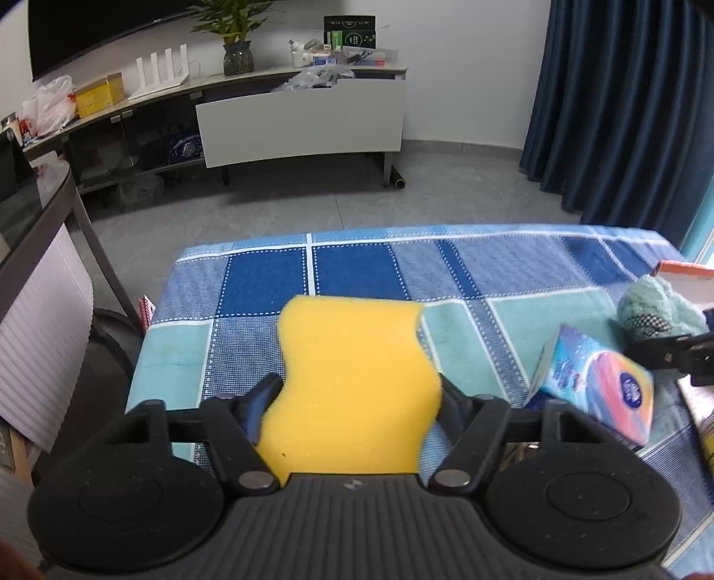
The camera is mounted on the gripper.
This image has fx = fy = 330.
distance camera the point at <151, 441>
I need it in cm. Estimated at 6.5 cm.
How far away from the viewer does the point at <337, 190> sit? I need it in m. Somewhere near 0.995 m.
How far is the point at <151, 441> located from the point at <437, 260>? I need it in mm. My estimate is 184 mm.
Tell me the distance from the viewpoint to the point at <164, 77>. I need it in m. The camera is 0.798 m from the point at <164, 77>.
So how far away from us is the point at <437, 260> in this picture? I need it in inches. 8.2 in, roughly.
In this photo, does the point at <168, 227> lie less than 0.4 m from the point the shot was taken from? nope
